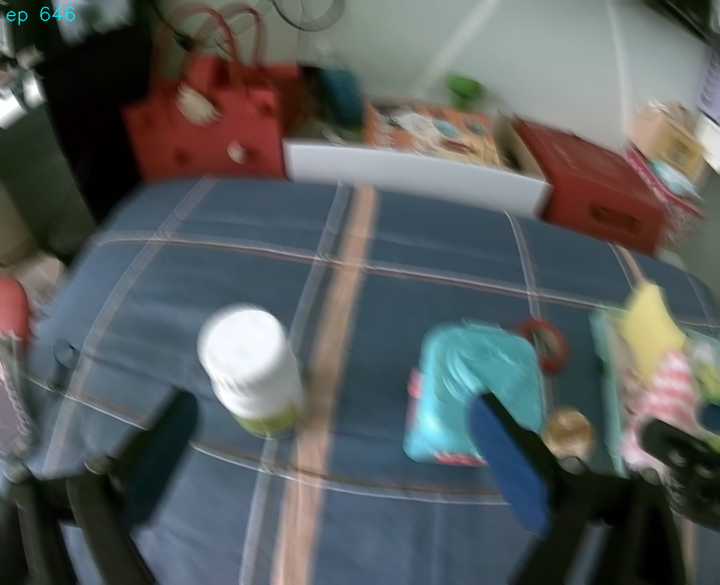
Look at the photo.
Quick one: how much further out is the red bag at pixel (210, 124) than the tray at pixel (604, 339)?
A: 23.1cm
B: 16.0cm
B: 16.0cm
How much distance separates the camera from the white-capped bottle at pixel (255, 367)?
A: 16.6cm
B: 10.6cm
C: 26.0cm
A: 16.6cm
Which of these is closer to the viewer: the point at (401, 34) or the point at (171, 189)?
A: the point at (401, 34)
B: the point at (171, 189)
B: the point at (171, 189)
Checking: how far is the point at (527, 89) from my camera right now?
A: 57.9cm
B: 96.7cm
A: 57.9cm
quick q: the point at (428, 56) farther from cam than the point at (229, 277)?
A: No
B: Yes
B: Yes
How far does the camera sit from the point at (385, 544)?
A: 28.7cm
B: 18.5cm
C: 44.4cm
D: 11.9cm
B: 18.5cm
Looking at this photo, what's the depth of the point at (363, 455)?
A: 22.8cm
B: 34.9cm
A: 22.8cm
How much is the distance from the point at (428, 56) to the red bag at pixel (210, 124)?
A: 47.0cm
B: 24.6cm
A: 47.0cm
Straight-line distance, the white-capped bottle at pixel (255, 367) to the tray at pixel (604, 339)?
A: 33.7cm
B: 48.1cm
A: 33.7cm
